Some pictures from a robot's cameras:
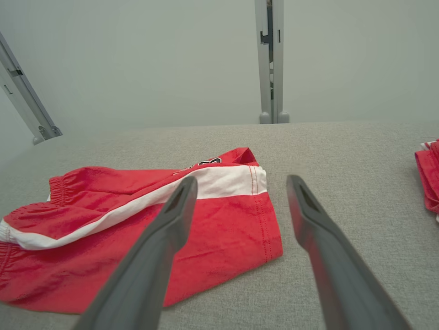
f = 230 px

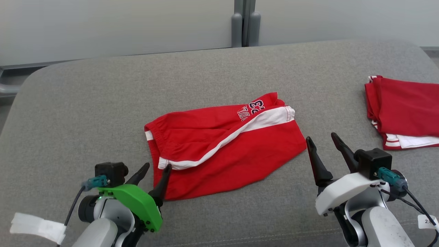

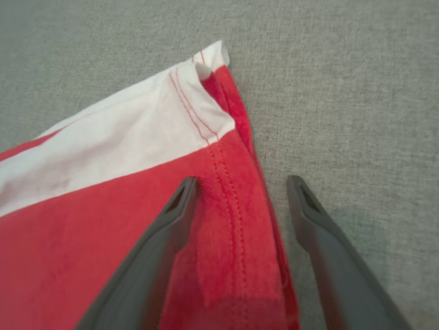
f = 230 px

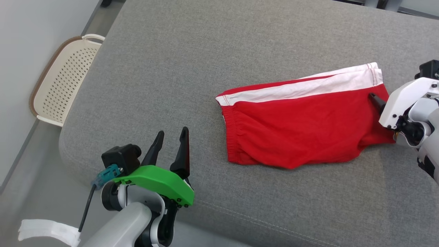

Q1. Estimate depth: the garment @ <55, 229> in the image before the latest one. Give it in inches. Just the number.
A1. 4.8

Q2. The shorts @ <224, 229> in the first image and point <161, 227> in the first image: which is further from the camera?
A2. shorts @ <224, 229> in the first image

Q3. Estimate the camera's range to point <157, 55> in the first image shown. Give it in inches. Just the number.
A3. 31.0

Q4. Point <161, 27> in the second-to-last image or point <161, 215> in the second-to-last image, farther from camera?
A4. point <161, 27> in the second-to-last image

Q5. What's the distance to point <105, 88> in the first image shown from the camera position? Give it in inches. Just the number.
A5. 36.0

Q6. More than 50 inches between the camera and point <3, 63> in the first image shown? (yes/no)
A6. No

